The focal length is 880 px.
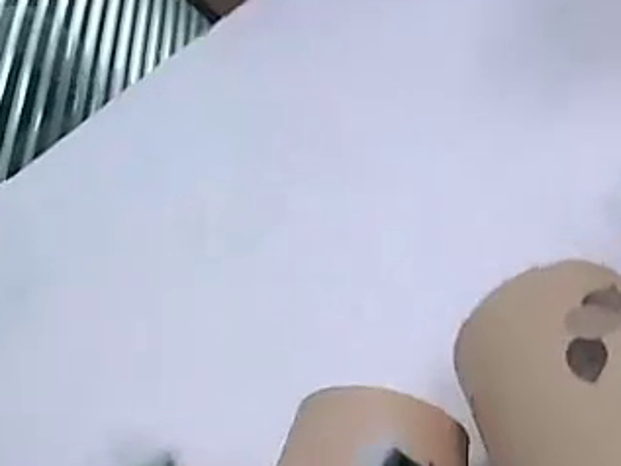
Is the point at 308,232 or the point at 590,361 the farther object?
the point at 308,232

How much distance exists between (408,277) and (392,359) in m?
0.034

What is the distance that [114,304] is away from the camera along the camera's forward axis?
45.5 cm

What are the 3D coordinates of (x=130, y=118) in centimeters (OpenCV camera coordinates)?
(-11.2, -7.1, 55.3)

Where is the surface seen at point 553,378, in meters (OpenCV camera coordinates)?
(0.054, 0.033, 0.203)

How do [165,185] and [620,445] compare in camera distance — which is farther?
[165,185]

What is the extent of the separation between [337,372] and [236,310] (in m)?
0.074

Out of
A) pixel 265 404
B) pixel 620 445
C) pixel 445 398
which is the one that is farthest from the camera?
pixel 265 404

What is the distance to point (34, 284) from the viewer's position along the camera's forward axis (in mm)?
523

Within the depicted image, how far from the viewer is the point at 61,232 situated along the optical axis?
1.758 ft

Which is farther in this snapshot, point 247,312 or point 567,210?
point 247,312

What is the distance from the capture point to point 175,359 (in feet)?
1.309

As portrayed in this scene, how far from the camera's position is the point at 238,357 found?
37.2 centimetres

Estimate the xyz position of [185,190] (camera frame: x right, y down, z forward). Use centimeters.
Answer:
(-6.6, -2.2, 46.7)

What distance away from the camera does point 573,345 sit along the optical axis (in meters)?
0.206

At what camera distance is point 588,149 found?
31.6cm

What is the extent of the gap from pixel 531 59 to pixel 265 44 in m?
0.177

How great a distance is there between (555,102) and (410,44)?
9.5 cm

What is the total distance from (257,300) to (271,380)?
0.145 ft

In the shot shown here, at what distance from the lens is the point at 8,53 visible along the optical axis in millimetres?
907

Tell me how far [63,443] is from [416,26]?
0.847ft

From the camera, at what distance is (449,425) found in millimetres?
249

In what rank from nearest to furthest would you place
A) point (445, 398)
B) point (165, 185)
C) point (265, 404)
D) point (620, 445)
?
point (620, 445) < point (445, 398) < point (265, 404) < point (165, 185)
